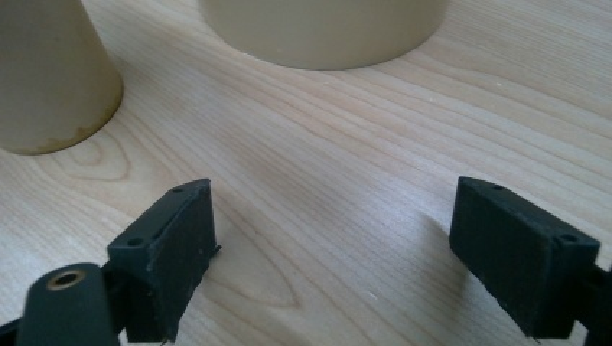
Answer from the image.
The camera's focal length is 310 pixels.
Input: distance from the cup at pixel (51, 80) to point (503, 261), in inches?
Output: 6 inches
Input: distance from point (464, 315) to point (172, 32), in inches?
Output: 7 inches
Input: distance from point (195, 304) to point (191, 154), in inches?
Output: 2 inches
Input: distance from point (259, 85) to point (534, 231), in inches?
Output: 4 inches
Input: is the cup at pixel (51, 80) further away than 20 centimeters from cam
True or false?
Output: false
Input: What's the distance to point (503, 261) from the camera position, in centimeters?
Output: 7 centimeters
